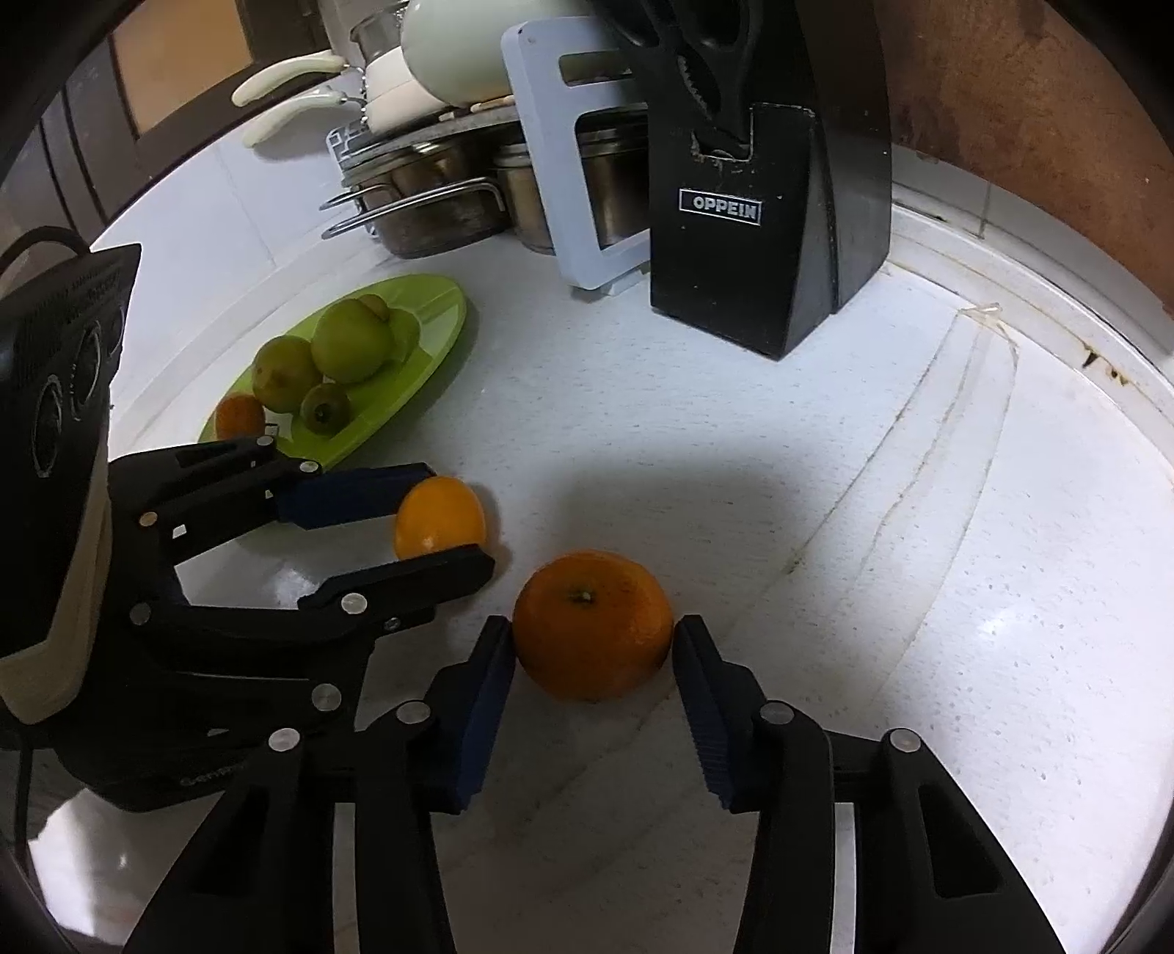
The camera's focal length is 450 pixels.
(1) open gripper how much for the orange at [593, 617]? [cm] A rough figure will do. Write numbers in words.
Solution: four centimetres
